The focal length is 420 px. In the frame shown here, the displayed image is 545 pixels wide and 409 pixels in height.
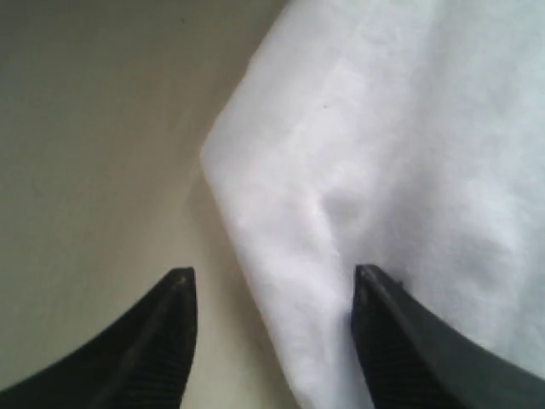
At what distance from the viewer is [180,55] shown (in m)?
0.164

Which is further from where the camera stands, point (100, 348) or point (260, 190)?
point (260, 190)

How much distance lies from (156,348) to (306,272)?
6.1 cm

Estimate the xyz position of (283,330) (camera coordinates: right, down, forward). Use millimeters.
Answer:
(4, 46, 133)

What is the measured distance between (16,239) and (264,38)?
0.130 metres

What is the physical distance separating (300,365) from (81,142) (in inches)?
4.77

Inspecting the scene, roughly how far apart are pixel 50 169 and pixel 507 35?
0.174 meters

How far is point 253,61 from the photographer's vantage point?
154 millimetres

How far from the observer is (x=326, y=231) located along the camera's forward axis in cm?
13.5

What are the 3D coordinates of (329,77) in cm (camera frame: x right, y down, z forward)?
(2.0, -3.7, 14.3)

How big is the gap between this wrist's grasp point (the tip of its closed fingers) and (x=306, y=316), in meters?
0.018

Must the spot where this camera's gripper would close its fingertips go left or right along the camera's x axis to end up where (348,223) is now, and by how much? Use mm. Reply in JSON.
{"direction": "right", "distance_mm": 23}

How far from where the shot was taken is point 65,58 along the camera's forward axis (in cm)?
18.3

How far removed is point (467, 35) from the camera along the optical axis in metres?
0.130

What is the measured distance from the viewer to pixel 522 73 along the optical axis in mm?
123

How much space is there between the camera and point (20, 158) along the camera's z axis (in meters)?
0.182

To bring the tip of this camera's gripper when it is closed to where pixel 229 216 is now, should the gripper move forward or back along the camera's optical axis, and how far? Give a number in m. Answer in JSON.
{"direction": "forward", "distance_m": 0.026}

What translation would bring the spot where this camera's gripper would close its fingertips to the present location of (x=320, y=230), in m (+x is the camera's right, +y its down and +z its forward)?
(0.014, -0.017, 0.016)

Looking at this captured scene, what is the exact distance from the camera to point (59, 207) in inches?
6.75

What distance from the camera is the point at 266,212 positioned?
0.462ft

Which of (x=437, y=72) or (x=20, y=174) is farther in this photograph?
(x=20, y=174)

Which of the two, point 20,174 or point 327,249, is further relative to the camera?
point 20,174

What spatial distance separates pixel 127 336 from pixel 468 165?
10.1 centimetres

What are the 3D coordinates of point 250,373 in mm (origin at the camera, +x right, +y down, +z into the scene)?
(-6, 60, 135)

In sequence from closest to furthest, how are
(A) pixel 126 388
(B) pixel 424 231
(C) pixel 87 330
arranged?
(A) pixel 126 388 → (B) pixel 424 231 → (C) pixel 87 330

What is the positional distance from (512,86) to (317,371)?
4.03 inches

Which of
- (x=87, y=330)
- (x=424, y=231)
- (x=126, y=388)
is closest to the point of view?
(x=126, y=388)
